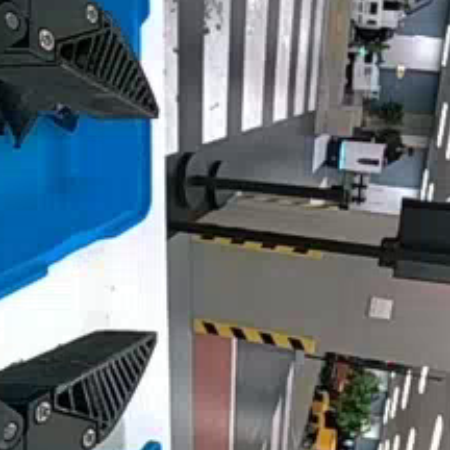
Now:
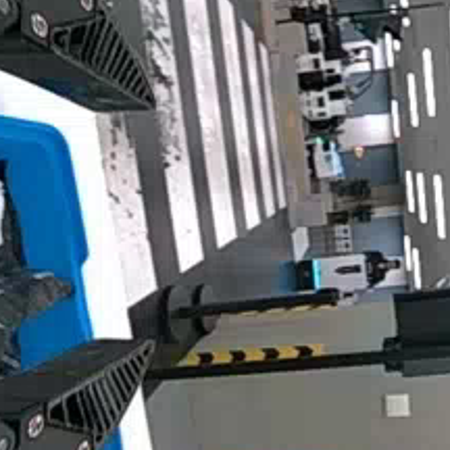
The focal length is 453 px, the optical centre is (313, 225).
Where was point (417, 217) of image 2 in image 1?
[442, 152]
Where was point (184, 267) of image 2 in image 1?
[206, 139]
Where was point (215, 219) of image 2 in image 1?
[244, 102]
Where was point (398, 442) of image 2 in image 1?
[375, 340]
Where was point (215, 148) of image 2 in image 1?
[257, 29]
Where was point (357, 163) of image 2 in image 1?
[396, 84]
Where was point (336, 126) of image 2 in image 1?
[383, 39]
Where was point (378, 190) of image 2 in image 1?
[410, 117]
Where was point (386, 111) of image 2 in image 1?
[439, 35]
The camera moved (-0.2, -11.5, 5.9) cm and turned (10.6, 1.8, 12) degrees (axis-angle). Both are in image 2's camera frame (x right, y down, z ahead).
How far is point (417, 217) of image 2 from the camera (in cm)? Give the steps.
In image 1: (442, 152)
Lens distortion: small
Corrected for the turn = (442, 152) rotated by (-10.6, -1.8, -12) degrees = (416, 213)
Disparity in y = 213 - 217 = -4 px, too small to triangulate
Depth ≈ 1003.7 cm
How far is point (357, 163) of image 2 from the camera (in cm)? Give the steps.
In image 1: (396, 84)
Lens distortion: small
Corrected for the turn = (396, 84) rotated by (-10.6, -1.8, -12) degrees = (357, 160)
Disparity in y = 160 - 163 = -3 px, too small to triangulate
Depth ≈ 1108.5 cm
